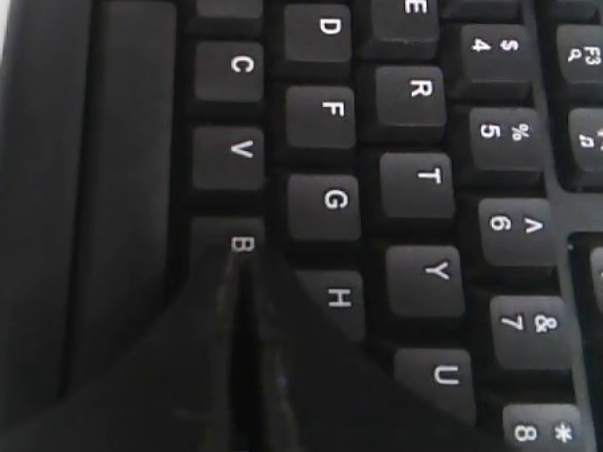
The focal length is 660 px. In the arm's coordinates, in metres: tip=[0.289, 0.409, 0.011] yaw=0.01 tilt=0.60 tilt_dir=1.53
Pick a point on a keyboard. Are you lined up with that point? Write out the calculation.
Keyboard: at (373, 64)
Where the gripper would land, going straight down: (241, 330)
Error right in the image ≈ 0.028 m
Error up in the image ≈ 0.055 m
Image right, in the arm's axes = (cos(yaw), sin(yaw)) = (cos(0.01), sin(0.01)) = (1.000, 0.010)
Image up, in the arm's axes = (-sin(yaw), cos(yaw)) = (-0.010, 1.000)
Move = error right × image right + error up × image up = 0.028 × (1.000, 0.010) + 0.055 × (-0.010, 1.000) = (0.027, 0.055) m
New position = tip + move = (0.289, 0.409) + (0.027, 0.055) = (0.316, 0.464) m
Distance to move = √(0.027² + 0.055²) = 0.061 m
Lined up (within 0.02 m)? 0.061 ≥ 0.02, so no
